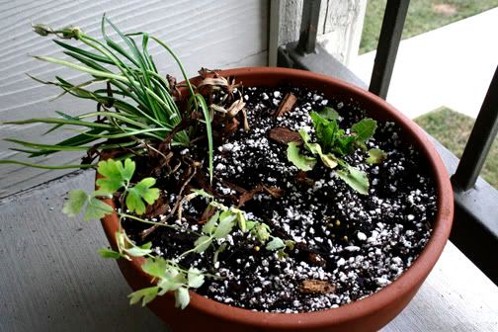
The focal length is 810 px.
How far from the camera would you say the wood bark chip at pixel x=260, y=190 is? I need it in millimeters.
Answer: It's roughly 811 millimeters from the lens.
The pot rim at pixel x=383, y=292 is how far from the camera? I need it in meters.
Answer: The pot rim at pixel x=383, y=292 sits about 0.697 meters away.
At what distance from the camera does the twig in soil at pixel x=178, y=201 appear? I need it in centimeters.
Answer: The depth is 78.2 centimeters.
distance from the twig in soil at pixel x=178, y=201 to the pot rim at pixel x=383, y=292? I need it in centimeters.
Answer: 21.6 centimeters or so.
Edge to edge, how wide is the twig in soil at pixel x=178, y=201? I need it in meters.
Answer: Looks like 0.006 meters.
